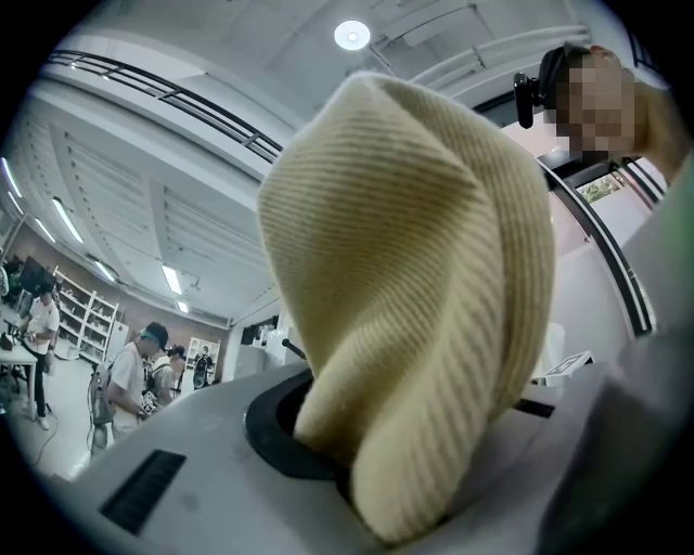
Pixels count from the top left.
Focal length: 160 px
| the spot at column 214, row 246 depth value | 1.73m. |
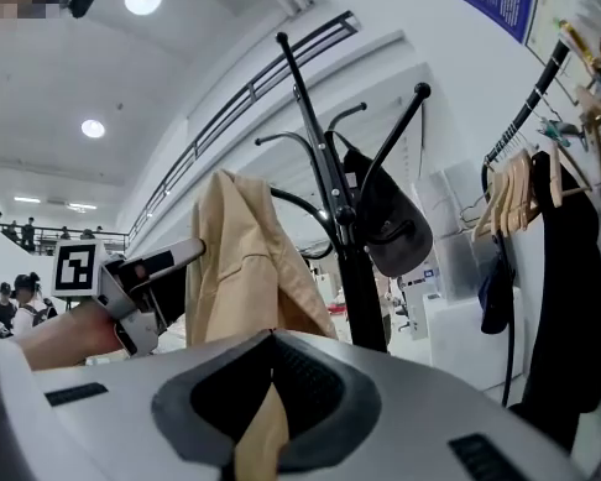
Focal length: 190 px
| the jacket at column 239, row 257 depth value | 0.20m. |
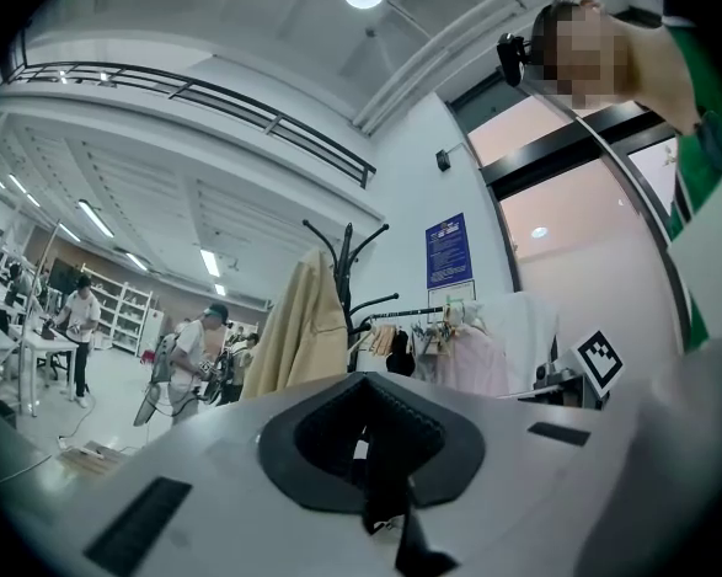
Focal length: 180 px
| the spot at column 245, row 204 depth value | 1.78m. |
